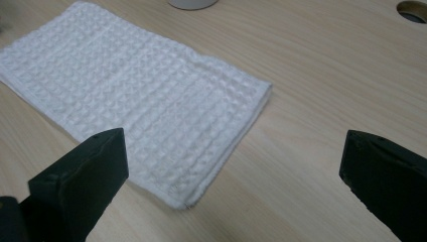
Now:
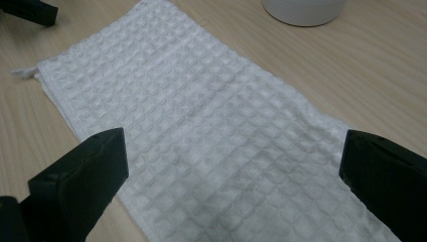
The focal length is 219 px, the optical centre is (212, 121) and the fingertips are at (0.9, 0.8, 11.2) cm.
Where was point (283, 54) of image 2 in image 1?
[179, 27]
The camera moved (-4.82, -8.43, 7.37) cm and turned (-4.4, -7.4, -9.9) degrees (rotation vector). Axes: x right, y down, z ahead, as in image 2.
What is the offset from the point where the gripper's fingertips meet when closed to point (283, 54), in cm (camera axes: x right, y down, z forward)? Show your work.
Same point in image 1: (179, 27)
Lens distortion: small
Without the rotation = (179, 27) rotated by (4.4, 7.4, 9.9) degrees = (225, 5)
Shift in x = 225 - 283 = -58 px
Pixels from centre = 225 - 212 = 13 px
Depth = (focal length · move right - pixels from centre · move ahead) / shift = (219 · (-4.82) - 13 · 7.37) / (-58) = (-1055.58 - 95.81) / (-58) = -1151.39 / (-58) = 19.9 cm
Right of the camera = (x - centre x) · depth / focal length = (283 - 212) · 19.9 / 219 = 6.5 cm
Down from the camera = (y - centre y) · depth / focal length = (54 - 121) · 19.9 / 219 = -6.1 cm
From the fingertips = (right, down, depth) - fingertips = (6.5, -6.1, 19.9) - (0.9, 0.8, 11.2) = (5.6, -6.9, 8.7) cm
Would the fingertips close on that exact spot? no
